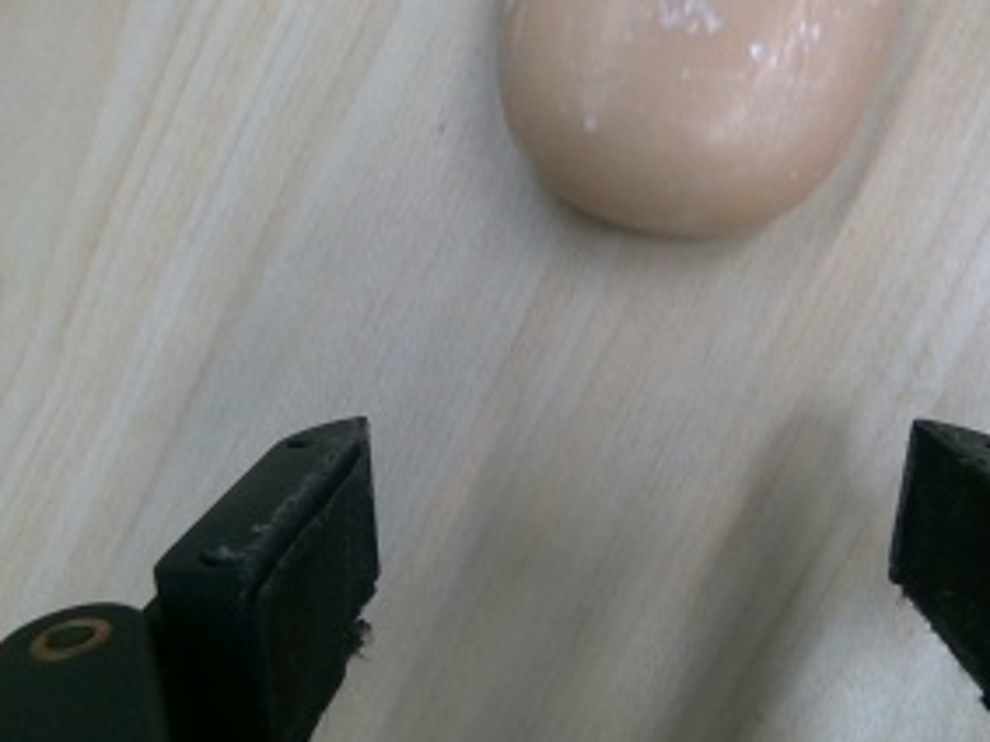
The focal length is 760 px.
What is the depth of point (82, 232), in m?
0.14
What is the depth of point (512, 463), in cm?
12.8
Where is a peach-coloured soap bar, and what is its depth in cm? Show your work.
Pixel: (687, 99)
Edges: (508, 117), (858, 117)
Span in the image = 858 - 508 = 350 px
Actual span ~ 5.0 cm
Distance = focal length * actual span / span in the image = 760 * 5.0 / 350 = 10.9 cm
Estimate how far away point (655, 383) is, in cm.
12.6
